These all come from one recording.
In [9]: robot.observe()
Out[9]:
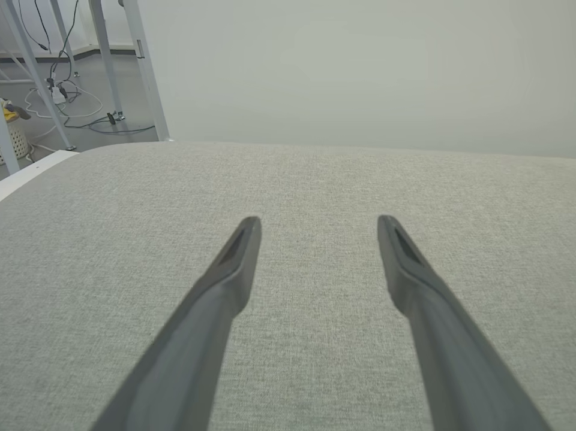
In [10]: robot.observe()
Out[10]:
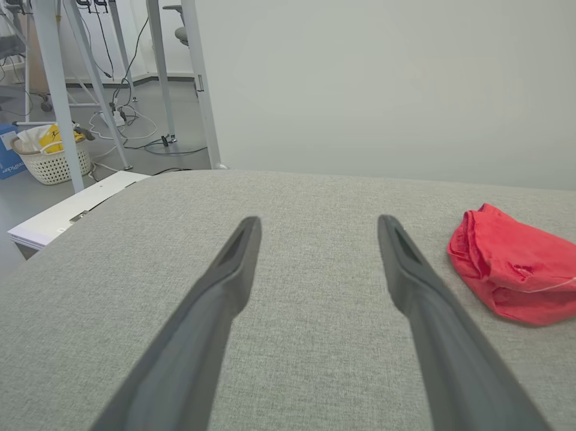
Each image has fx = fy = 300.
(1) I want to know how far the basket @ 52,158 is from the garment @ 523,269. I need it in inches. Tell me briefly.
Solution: It comes to 60.6 inches.
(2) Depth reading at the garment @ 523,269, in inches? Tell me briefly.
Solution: The camera is 8.1 inches from the garment @ 523,269.
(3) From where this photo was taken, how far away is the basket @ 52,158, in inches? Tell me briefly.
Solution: About 47.8 inches.
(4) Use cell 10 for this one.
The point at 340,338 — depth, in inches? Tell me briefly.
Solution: About 8.4 inches.
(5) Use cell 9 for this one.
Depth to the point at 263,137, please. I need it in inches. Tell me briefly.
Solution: Roughly 26.7 inches.
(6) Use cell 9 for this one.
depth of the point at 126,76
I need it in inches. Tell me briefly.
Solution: Depth: 84.8 inches.
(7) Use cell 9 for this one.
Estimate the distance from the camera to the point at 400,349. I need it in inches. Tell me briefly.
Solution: Maybe 7.1 inches.
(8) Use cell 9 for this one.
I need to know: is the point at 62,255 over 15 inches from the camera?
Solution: no
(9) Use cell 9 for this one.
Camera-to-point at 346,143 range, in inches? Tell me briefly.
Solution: Roughly 25.9 inches.
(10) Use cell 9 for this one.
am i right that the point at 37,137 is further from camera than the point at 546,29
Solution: yes
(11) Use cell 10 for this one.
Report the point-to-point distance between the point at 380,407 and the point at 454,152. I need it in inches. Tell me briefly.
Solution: It comes to 22.7 inches.
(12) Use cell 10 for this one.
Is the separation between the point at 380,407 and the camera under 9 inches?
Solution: yes
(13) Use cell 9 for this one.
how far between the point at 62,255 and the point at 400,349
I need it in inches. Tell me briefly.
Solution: It's about 10.7 inches.
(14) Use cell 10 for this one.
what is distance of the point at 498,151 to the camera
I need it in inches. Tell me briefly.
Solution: About 22.6 inches from the camera.
